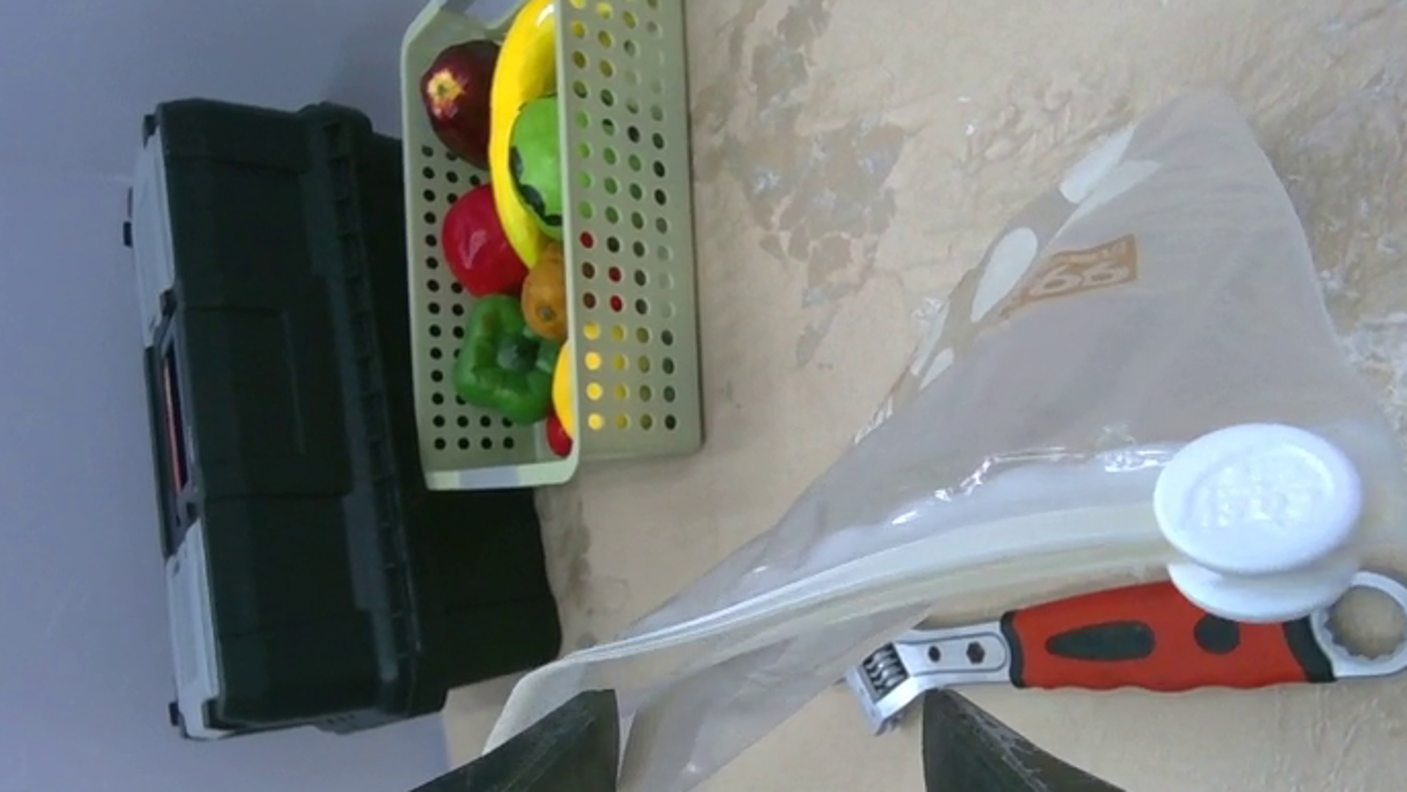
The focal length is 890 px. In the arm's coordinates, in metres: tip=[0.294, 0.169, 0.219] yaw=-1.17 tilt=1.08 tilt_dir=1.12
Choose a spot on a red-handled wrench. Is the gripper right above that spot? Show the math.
Red-handled wrench: pixel (1143, 643)
Where the gripper would land: (1268, 600)
Gap right in the image: about -0.034 m
Gap up in the image: about -0.015 m
Image right, in the arm's axes = (cos(yaw), sin(yaw)) = (cos(-1.17), sin(-1.17)) = (0.390, -0.921)
Image up, in the arm's axes = (-sin(yaw), cos(yaw)) = (0.921, 0.390)
Move = gap right * image right + gap up * image up = -0.034 * (0.390, -0.921) + (-0.015) * (0.921, 0.390) = (-0.027, 0.025) m
New position = tip + move = (0.294, 0.169) + (-0.027, 0.025) = (0.267, 0.194) m
Distance to move = sqrt((-0.027)^2 + 0.025^2) = 0.037 m
Lined up (within 0.02 m)? 0.037 >= 0.02, so no
